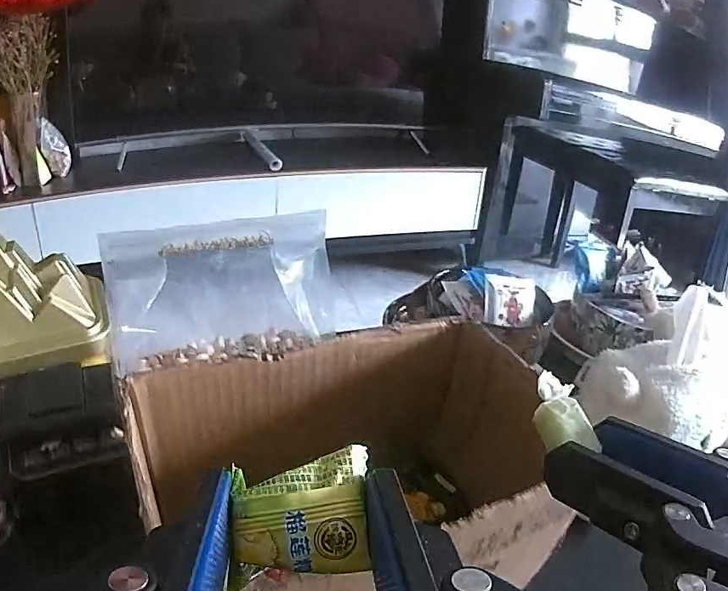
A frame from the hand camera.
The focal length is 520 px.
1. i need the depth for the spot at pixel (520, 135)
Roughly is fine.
It's 207 centimeters away.
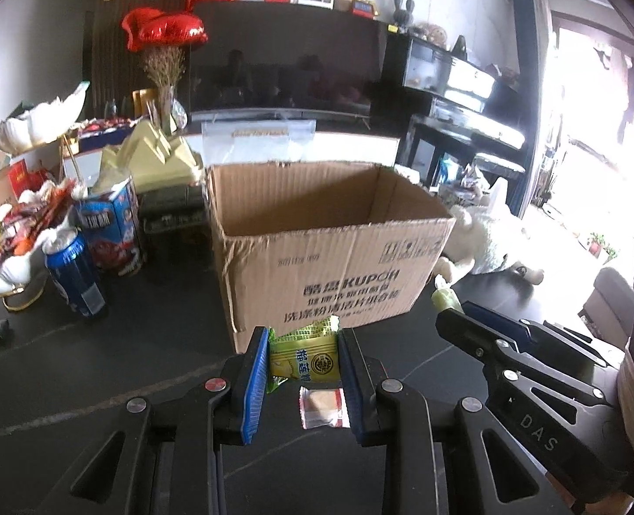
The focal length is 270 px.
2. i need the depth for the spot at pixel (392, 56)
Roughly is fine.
It's 134 centimeters away.
